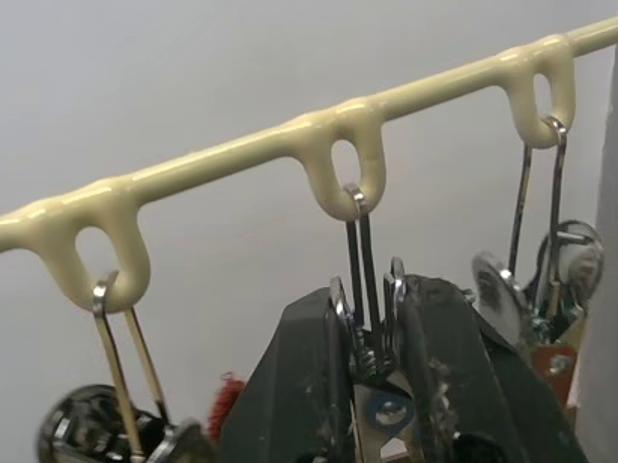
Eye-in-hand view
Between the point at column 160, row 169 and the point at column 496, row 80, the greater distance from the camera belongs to the point at column 496, row 80.
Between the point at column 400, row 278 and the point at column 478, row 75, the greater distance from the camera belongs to the point at column 478, row 75.
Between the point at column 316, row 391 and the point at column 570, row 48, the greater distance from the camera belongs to the point at column 570, row 48.
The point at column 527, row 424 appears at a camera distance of 6.7 centimetres.
